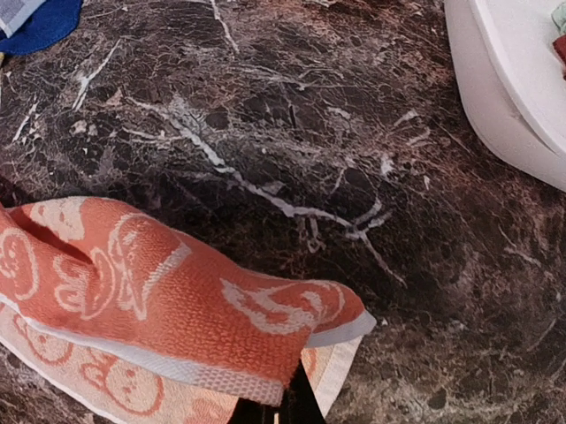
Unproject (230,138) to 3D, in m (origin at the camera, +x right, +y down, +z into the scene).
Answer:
(-0.028, -0.048, 0.189)

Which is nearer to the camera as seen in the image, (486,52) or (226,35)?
(486,52)

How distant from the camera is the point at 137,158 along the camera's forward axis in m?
0.19

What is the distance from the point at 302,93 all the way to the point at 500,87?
0.13m

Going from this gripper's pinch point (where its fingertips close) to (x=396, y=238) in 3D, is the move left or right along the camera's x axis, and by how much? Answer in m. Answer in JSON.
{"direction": "right", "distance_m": 0.076}

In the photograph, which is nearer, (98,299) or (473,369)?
(98,299)

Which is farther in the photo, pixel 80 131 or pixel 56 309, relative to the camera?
pixel 80 131

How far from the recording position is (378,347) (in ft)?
0.56

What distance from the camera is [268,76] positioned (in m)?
0.20

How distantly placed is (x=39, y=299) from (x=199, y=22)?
9.05 inches

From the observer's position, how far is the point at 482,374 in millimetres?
165

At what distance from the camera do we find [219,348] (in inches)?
2.88

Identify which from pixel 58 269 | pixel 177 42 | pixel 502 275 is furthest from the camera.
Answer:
pixel 177 42

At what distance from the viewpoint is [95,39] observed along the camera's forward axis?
0.20 meters

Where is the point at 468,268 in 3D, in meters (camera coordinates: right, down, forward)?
(0.133, 0.038, 0.177)

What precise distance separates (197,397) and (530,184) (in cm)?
29.5

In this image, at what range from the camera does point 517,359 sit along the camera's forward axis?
16.6cm

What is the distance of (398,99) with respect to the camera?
194 millimetres

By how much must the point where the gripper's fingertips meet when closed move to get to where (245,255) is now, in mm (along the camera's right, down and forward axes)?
(-18, -26, 85)

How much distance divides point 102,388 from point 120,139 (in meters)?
0.18

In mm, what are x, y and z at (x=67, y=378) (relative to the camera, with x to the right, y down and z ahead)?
(-150, 120, 161)

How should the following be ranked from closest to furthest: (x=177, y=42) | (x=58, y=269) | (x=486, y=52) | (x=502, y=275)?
1. (x=486, y=52)
2. (x=58, y=269)
3. (x=502, y=275)
4. (x=177, y=42)

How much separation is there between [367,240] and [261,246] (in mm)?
65

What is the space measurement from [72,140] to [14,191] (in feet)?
0.24

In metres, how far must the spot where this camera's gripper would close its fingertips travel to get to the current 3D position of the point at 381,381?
0.12

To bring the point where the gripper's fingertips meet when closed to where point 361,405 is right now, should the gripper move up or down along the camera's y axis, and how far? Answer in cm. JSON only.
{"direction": "down", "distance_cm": 7.3}

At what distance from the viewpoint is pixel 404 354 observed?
0.17m
